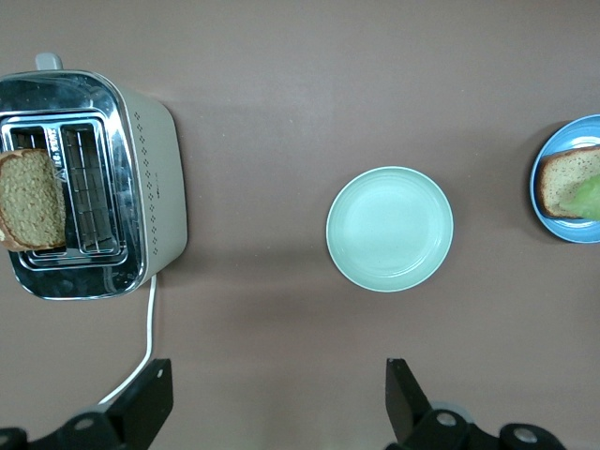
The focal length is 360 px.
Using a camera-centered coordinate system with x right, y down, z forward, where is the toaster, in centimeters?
(-20.4, -9.6, 38.1)
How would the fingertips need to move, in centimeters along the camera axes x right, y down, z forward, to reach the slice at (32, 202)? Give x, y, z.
(-27.5, -9.1, 21.5)
